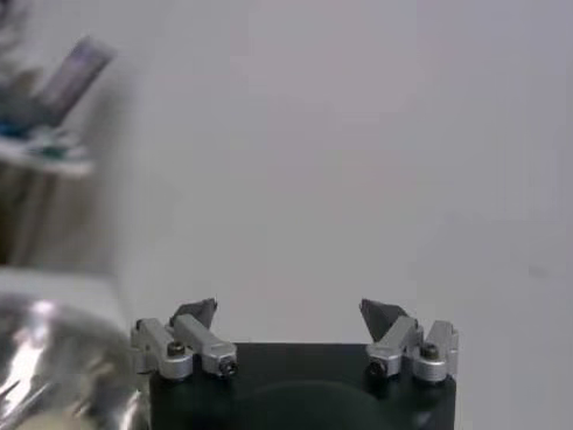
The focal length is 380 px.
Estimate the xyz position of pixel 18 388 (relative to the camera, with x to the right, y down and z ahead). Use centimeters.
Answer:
(-25.4, 16.3, 34.7)

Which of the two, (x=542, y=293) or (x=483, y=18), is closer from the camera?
(x=542, y=293)

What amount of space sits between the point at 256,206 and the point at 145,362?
1.411ft

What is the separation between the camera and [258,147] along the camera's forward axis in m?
0.606

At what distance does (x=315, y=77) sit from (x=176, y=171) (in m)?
0.382

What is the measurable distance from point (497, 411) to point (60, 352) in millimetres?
430

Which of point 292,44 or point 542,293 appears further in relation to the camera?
point 292,44

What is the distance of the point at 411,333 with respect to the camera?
175 millimetres

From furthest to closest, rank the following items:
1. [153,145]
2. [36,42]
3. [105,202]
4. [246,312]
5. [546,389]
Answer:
[36,42] → [105,202] → [153,145] → [246,312] → [546,389]

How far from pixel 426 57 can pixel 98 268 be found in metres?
0.735

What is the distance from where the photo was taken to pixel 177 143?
32.06 inches

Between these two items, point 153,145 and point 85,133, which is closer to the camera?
point 153,145

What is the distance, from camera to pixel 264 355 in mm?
155

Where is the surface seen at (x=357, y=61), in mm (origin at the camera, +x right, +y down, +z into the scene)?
(91, -198, 495)

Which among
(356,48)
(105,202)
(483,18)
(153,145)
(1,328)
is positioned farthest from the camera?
(105,202)

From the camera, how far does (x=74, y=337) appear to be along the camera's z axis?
1.288ft

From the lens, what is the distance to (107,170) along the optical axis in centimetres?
98.8

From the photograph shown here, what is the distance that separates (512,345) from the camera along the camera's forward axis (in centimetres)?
35.2

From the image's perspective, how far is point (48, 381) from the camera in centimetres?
36.3

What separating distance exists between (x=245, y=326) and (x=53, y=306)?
25.5cm

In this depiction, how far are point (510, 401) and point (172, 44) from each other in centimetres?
90.6

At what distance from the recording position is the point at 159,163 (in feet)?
2.778

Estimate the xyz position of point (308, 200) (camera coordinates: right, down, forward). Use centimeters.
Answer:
(2.8, -1.9, 50.2)
